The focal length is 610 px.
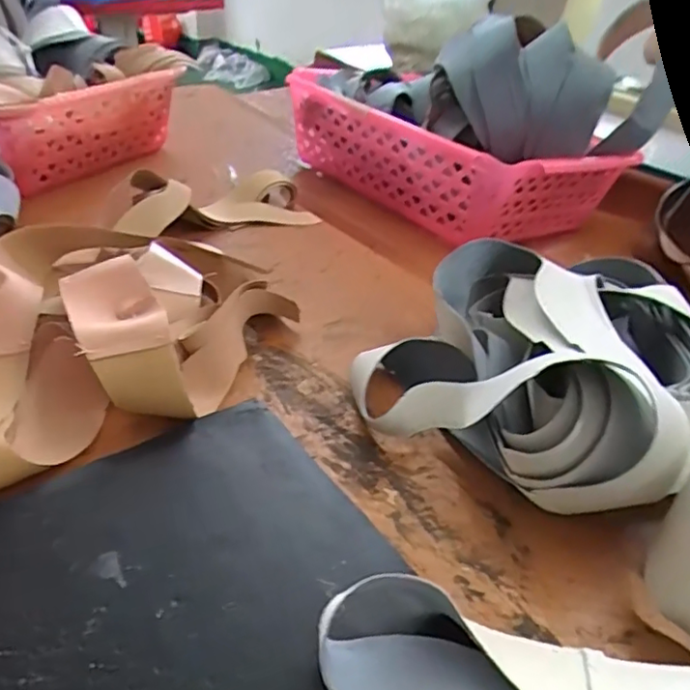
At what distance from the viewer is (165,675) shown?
0.969ft

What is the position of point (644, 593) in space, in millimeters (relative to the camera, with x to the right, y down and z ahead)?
(179, 149, 365)

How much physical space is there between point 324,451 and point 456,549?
115 millimetres

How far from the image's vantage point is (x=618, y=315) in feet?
1.673

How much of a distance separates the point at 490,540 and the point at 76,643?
246 mm

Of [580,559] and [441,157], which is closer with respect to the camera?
[580,559]

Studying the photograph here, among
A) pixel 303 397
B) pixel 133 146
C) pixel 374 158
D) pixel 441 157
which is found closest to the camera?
pixel 303 397

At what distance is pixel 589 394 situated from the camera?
0.364 meters

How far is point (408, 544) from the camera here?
387mm

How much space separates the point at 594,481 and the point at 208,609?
0.230 m

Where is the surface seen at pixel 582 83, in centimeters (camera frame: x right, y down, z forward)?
(24.0, -26.4, 61.6)

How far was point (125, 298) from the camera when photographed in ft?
1.532

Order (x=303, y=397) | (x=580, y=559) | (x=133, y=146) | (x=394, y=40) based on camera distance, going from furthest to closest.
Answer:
(x=394, y=40) → (x=133, y=146) → (x=303, y=397) → (x=580, y=559)

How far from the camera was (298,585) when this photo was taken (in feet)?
1.112

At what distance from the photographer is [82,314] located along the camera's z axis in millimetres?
456

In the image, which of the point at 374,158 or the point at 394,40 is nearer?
the point at 374,158

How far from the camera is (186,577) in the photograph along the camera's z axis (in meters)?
0.335

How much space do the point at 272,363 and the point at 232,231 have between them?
241mm

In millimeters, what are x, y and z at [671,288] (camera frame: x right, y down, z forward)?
(271, -47, 506)

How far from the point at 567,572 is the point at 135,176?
0.547 meters

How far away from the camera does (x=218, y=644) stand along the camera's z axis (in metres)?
0.310

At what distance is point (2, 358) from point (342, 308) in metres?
0.292

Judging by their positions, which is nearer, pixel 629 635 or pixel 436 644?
pixel 436 644
